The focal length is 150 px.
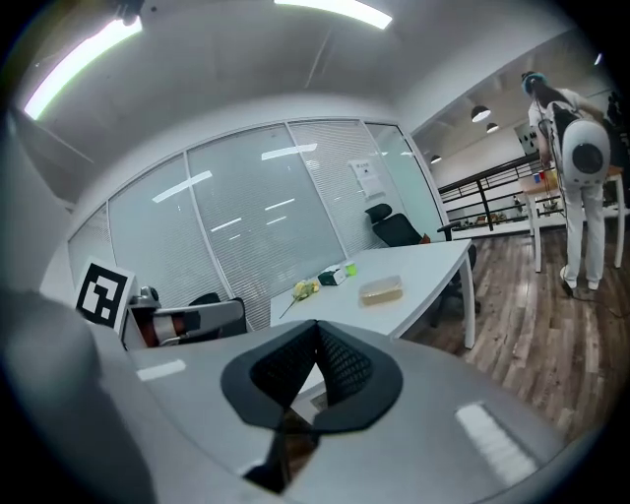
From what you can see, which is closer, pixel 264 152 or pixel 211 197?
pixel 211 197

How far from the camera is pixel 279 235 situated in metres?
1.269

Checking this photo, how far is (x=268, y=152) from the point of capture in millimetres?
1278

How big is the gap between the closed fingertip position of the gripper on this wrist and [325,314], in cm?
54.2

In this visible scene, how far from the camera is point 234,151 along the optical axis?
3.869ft

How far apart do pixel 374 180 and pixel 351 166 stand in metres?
0.323

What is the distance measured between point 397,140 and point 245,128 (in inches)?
88.86

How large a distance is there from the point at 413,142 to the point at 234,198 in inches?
115.72

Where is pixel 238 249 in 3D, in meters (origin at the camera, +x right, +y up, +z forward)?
(-0.663, -0.006, 1.159)

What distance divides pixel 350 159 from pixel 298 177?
700 millimetres

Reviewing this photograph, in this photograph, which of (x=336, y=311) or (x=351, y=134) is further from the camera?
(x=351, y=134)

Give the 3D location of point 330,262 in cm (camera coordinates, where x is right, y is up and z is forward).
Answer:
(11.6, -12.8, 139.4)

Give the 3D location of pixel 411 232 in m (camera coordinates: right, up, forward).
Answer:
(0.965, 0.164, 1.378)

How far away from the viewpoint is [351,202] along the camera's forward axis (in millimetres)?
1518

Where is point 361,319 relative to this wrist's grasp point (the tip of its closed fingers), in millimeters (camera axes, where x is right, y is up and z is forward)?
(154, -185, 356)

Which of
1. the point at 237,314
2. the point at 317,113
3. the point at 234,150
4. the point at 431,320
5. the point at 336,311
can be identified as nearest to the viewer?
the point at 237,314

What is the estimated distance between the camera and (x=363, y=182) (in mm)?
1576

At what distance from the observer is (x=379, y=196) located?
64.90 inches

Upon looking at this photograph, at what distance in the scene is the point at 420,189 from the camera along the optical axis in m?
1.985

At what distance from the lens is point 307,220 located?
53.30 inches

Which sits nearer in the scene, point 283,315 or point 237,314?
point 237,314

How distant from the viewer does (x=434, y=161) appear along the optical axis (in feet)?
10.236

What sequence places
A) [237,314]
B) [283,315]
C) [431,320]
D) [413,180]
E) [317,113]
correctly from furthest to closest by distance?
[413,180]
[317,113]
[431,320]
[283,315]
[237,314]

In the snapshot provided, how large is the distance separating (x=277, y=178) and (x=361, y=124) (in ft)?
5.028

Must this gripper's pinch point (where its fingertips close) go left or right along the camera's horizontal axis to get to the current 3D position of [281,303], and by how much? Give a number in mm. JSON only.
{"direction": "left", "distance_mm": 242}

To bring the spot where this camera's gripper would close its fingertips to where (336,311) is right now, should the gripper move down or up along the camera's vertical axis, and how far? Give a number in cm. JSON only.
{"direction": "down", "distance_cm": 20.6}

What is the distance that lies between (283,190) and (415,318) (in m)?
1.340
